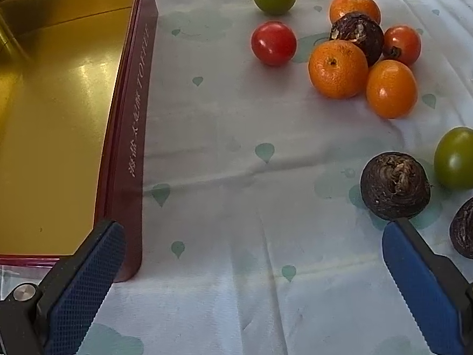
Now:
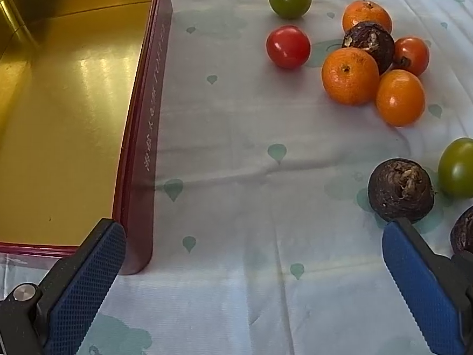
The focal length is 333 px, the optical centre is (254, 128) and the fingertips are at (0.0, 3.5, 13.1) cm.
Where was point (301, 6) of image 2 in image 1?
[286, 1]
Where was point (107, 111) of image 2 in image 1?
[92, 119]
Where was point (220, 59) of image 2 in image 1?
[205, 60]
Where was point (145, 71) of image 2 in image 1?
[126, 77]
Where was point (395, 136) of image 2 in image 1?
[387, 129]
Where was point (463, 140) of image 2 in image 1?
[458, 130]
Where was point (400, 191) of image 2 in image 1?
[392, 186]
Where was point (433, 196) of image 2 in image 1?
[429, 189]
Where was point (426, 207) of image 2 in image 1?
[422, 201]
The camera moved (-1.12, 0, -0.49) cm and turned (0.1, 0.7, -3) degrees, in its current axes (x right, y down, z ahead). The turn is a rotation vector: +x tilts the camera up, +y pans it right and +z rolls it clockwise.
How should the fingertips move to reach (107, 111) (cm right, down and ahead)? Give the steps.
Same point in image 1: (92, 119)
Lens distortion: too large to triangulate
Depth: about 21.5 cm
Right of the camera: about -10.2 cm
Down from the camera: about -1.2 cm
From the fingertips = (right, down, depth) - fingertips = (-10.2, -1.2, 21.5) - (0.0, 3.5, 13.1) = (-10.2, -4.7, 8.4) cm
Is that point where the fingertips would close? no
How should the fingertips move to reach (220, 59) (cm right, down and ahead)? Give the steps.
Same point in image 1: (205, 60)
Lens distortion: small
Without the rotation = (205, 60) rotated by (-0.1, -0.7, 3) degrees = (204, 58)
Shift in x = 204 - 220 = -16 px
Pixels from centre = 204 - 254 = -50 px
Depth = (focal length * move right - pixels from centre * move ahead) / shift = (333 * (-1.12) - (-50) * (-0.49)) / (-16) = (-372.96 - 24.5) / (-16) = -397.46 / (-16) = 24.8 cm
Right of the camera: about -2.6 cm
Down from the camera: about -5.3 cm
From the fingertips = (right, down, depth) - fingertips = (-2.6, -5.3, 24.8) - (0.0, 3.5, 13.1) = (-2.6, -8.8, 11.7) cm
Is that point where the fingertips would close? no
